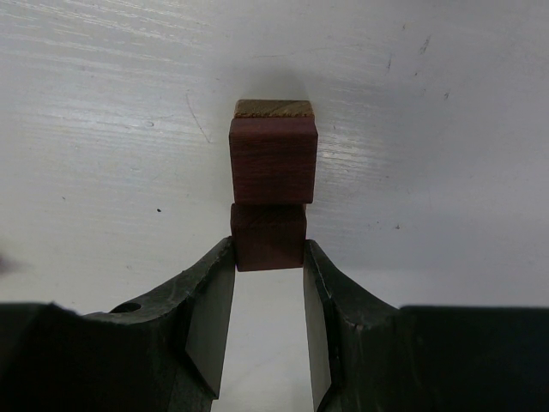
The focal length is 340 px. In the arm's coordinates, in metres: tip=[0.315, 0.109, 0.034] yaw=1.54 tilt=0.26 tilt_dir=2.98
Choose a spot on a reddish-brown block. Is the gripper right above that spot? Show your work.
Reddish-brown block: pixel (268, 225)
Going straight down, the gripper lands at: (268, 246)
Gap right in the picture ≈ 0.000 m
Gap up in the picture ≈ 0.019 m
Picture right, in the arm's axes = (cos(yaw), sin(yaw)) = (cos(1.54), sin(1.54)) = (0.031, 1.000)
Picture up, in the arm's axes = (-sin(yaw), cos(yaw)) = (-1.000, 0.031)
Move = gap right × picture right + gap up × picture up = 0.000 × (0.031, 1.000) + 0.019 × (-1.000, 0.031) = (-0.019, 0.001) m
New position = tip + move = (0.315, 0.109) + (-0.019, 0.001) = (0.296, 0.110) m
Length of the move = √((-0.019)² + 0.001²) = 0.019 m
Lined up (within 0.02 m)? 0.019 < 0.02, so yes
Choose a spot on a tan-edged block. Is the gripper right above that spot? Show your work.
Tan-edged block: pixel (274, 108)
Going straight down, the gripper lands at: (268, 246)
Gap right in the picture ≈ 0.003 m
Gap up in the picture ≈ 0.058 m
Picture right, in the arm's axes = (cos(yaw), sin(yaw)) = (cos(1.54), sin(1.54)) = (0.031, 1.000)
Picture up, in the arm's axes = (-sin(yaw), cos(yaw)) = (-1.000, 0.031)
Move = gap right × picture right + gap up × picture up = 0.003 × (0.031, 1.000) + 0.058 × (-1.000, 0.031) = (-0.058, 0.005) m
New position = tip + move = (0.315, 0.109) + (-0.058, 0.005) = (0.257, 0.114) m
Length of the move = √((-0.058)² + 0.005²) = 0.058 m
Lined up (within 0.02 m)? 0.058 ≥ 0.02, so no
